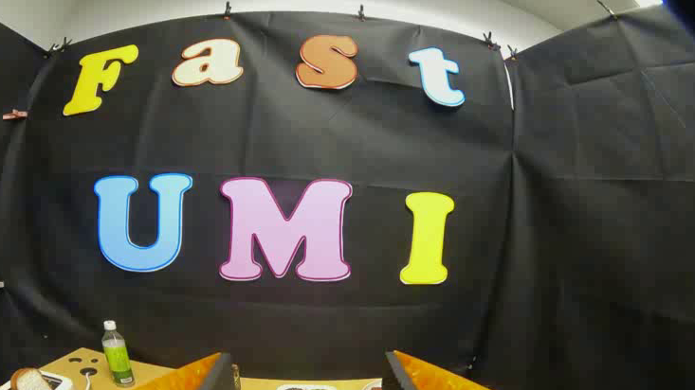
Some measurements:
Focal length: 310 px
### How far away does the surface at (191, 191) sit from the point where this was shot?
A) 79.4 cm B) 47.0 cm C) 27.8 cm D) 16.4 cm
A)

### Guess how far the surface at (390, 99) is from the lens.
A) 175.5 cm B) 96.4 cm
B)

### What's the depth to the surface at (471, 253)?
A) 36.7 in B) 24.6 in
A)

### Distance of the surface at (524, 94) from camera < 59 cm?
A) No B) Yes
A)

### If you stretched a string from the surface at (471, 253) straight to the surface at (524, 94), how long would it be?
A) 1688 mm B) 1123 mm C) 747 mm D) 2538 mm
C)

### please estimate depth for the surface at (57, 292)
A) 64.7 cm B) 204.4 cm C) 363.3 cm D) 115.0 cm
A)

